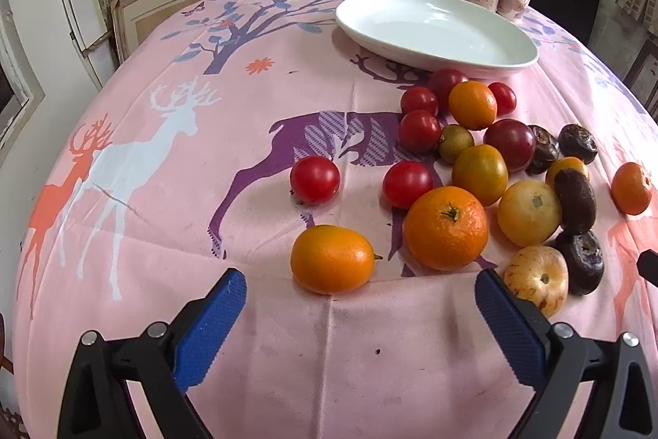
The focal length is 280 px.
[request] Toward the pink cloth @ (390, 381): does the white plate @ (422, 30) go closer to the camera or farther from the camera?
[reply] closer
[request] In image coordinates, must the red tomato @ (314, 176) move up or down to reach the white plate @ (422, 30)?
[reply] up
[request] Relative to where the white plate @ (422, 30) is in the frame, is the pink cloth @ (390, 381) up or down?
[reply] down
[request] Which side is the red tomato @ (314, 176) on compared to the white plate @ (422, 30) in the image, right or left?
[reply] left
